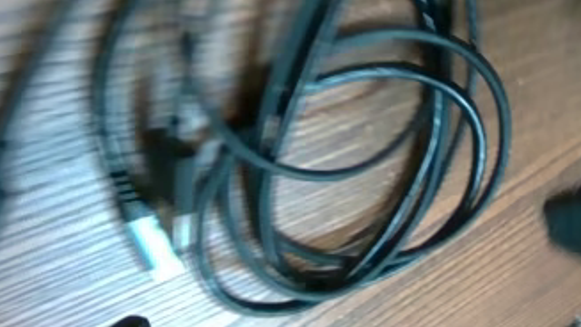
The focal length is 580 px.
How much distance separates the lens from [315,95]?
0.18 m

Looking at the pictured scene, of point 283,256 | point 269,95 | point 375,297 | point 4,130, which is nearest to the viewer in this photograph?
point 4,130

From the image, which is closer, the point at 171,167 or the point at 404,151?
the point at 171,167

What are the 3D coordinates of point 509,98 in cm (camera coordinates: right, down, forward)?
(8.6, -2.6, 21.9)

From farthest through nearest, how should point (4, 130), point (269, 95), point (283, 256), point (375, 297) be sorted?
point (375, 297) → point (283, 256) → point (269, 95) → point (4, 130)

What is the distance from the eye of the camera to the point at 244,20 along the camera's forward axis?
0.502 feet

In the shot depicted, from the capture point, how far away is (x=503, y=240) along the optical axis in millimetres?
274

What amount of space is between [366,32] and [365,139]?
4.1cm

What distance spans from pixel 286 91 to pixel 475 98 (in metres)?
0.09

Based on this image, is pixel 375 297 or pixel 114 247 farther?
pixel 375 297

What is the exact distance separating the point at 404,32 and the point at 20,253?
12.3 cm

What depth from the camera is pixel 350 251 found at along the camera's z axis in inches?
8.85

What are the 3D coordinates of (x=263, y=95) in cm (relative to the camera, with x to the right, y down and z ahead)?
(-0.7, -1.9, 16.4)

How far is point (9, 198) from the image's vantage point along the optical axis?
5.96 inches

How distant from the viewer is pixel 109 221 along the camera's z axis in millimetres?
168

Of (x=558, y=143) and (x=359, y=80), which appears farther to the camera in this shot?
(x=558, y=143)

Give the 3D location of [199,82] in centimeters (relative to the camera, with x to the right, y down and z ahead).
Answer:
(-2.3, -2.1, 15.6)

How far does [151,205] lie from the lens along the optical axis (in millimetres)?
170

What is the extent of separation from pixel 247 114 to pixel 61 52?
0.05 meters

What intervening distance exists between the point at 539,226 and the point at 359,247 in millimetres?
116

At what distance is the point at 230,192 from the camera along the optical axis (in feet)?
0.59

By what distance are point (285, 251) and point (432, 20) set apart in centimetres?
9.3

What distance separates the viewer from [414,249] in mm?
231
